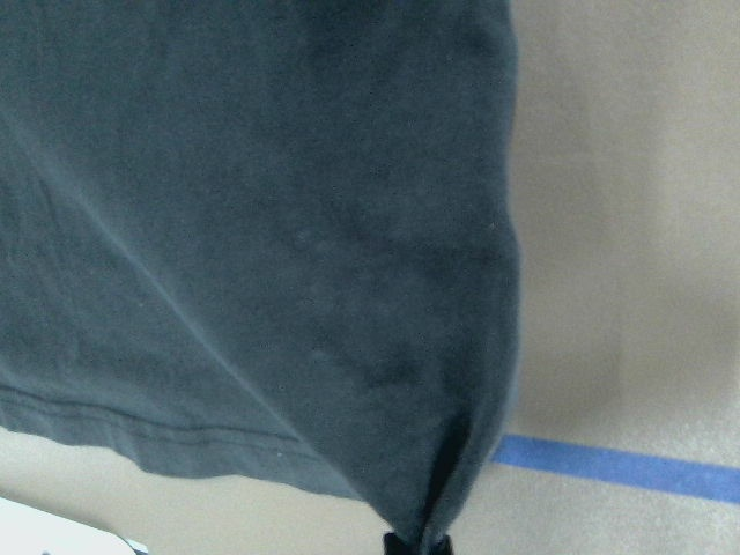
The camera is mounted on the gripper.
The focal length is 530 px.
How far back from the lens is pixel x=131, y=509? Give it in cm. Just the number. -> 23.2
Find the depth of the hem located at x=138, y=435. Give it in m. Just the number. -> 0.207
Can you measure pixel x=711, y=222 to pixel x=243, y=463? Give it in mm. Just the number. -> 160
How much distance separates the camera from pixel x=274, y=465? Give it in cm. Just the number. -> 18.4
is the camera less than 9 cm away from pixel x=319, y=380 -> no
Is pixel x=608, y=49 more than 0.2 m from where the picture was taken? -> no
